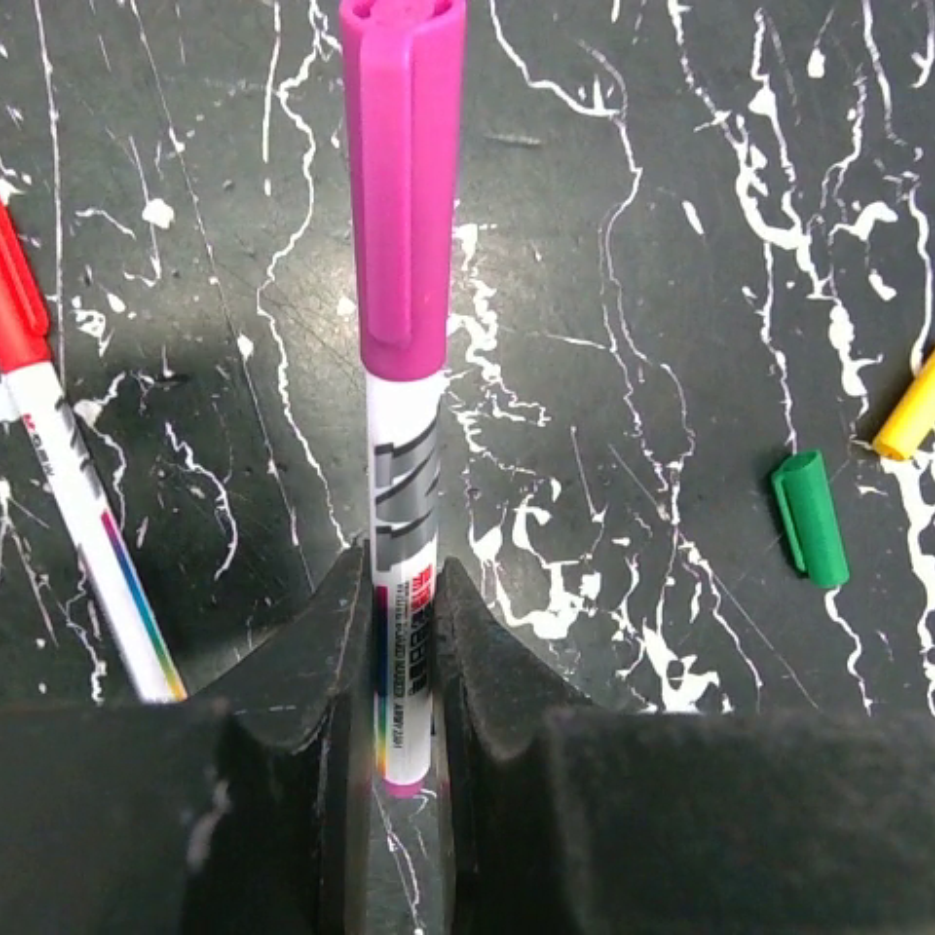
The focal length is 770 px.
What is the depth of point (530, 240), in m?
0.20
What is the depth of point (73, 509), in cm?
17.2
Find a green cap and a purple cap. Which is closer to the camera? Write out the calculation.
Green cap: pixel (803, 491), depth ≈ 22.1 cm
Purple cap: pixel (400, 43), depth ≈ 6.9 cm
Compare the depths: 6.9 < 22.1
Closer to the camera: purple cap
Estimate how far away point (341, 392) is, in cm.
19.4
